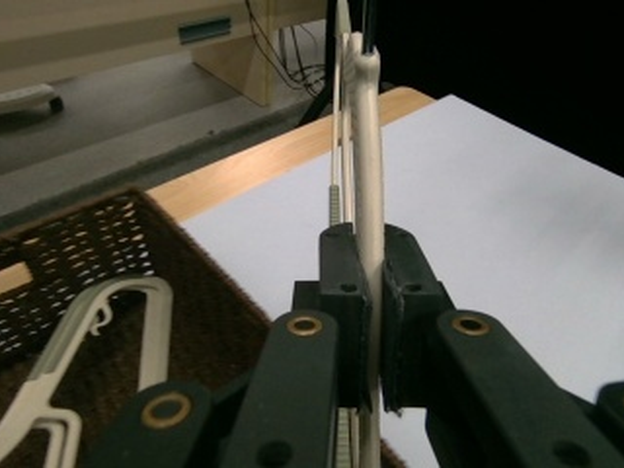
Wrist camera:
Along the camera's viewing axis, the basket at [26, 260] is 307 millimetres out.
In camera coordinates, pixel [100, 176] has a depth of 1446 millimetres.
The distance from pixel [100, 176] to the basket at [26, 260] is 1267 millimetres.
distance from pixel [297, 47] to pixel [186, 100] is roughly 563 millimetres
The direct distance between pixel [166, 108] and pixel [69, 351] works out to 1673 millimetres.
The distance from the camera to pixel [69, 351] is 302 millimetres.
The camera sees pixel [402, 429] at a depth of 334 millimetres.
